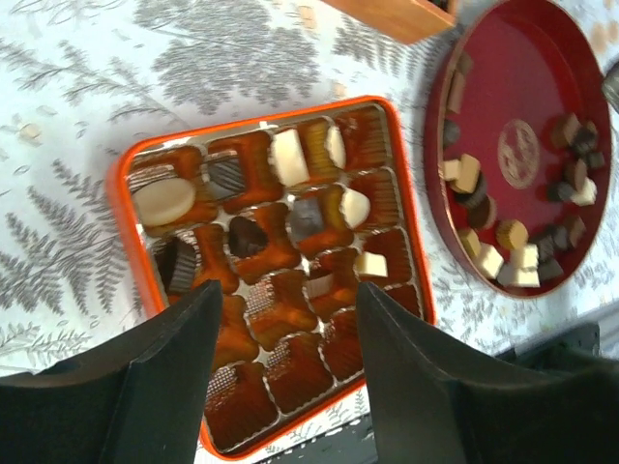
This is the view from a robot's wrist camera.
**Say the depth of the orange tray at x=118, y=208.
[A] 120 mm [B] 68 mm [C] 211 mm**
C

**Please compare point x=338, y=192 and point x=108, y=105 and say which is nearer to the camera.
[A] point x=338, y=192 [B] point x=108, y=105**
B

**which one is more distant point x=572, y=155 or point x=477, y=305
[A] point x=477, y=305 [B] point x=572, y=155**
B

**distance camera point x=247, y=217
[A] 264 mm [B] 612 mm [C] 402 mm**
A

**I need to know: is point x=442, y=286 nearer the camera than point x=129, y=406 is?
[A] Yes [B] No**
B

